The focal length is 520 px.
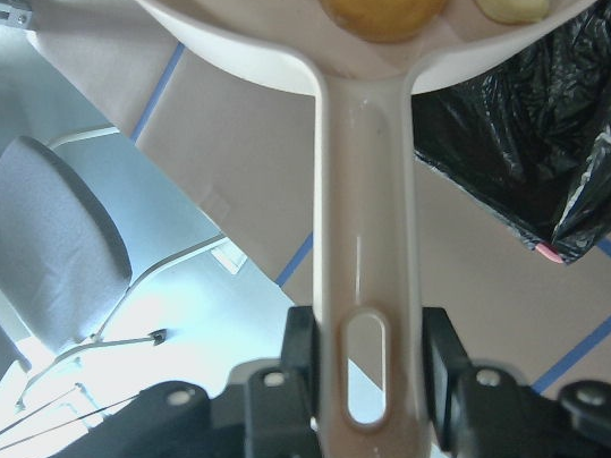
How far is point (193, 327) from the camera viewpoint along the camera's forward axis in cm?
162.4

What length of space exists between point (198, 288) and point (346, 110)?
4.873 feet

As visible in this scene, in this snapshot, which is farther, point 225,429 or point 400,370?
point 400,370

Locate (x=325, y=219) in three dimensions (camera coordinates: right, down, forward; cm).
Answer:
(0.6, -0.3, 15.1)

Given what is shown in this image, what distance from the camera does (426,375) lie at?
13.8 centimetres

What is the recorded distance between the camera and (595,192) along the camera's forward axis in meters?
0.323

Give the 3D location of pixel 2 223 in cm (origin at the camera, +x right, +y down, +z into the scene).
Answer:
(-78.3, -1.3, 138.8)

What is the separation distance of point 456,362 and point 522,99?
0.301 metres

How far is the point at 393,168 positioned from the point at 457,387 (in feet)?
0.232

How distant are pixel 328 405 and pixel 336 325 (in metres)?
0.021

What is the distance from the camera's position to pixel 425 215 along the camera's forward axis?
1.511ft

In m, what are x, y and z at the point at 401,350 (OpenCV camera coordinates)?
(0.027, 0.034, 0.147)

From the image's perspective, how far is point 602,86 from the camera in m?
0.337

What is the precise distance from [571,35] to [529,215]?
0.124 meters

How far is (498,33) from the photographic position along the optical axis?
0.214 metres

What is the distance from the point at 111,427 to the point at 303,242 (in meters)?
0.425

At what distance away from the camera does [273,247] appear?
0.535 metres

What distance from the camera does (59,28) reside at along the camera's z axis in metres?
0.658

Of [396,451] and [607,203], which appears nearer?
[396,451]

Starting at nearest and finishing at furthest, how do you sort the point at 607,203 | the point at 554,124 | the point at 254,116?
the point at 607,203 → the point at 554,124 → the point at 254,116

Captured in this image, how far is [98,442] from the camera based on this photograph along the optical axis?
0.092 meters

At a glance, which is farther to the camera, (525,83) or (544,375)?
(544,375)

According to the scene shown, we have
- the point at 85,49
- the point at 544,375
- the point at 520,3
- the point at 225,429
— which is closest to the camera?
the point at 225,429
